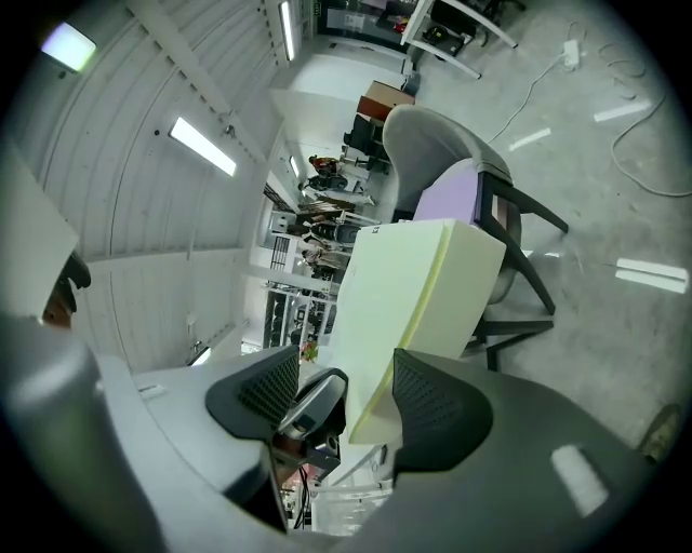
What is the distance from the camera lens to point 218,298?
2.927 m

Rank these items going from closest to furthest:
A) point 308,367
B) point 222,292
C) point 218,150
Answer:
point 308,367 → point 218,150 → point 222,292

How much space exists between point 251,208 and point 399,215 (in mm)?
3671

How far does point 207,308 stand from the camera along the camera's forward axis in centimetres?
251.9

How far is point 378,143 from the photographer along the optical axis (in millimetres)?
2275

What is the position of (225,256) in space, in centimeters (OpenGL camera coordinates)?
(-252.4, 27.8, -292.6)

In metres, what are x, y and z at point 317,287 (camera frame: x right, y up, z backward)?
(-0.649, -0.399, -3.554)

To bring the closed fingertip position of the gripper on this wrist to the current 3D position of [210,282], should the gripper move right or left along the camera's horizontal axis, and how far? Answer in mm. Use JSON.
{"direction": "left", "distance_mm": 2567}

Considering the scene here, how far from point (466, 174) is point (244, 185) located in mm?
3915

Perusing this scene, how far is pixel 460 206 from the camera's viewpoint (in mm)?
376

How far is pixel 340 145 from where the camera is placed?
12.101ft

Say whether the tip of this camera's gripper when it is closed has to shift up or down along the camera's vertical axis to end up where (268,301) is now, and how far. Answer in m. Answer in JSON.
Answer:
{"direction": "down", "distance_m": 0.612}

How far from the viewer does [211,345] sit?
258.0 cm

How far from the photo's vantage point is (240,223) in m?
3.238

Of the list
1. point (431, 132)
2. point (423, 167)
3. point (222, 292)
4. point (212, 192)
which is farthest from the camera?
point (222, 292)

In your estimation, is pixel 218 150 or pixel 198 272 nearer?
pixel 218 150

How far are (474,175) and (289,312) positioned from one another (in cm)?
353.5

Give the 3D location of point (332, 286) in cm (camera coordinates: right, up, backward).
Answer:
(-31.1, -37.3, -354.8)

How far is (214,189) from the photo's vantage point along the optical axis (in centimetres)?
207.6

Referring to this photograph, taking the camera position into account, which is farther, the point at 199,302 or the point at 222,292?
the point at 222,292

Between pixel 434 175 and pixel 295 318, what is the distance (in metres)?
3.493

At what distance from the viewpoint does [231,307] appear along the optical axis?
3469mm

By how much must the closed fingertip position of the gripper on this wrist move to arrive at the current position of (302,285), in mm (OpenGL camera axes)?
(-990, -303, -3458)

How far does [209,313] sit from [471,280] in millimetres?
3876

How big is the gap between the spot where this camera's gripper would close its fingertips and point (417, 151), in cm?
65.0

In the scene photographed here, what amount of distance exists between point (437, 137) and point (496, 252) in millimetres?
510

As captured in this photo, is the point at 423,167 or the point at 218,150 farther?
the point at 218,150
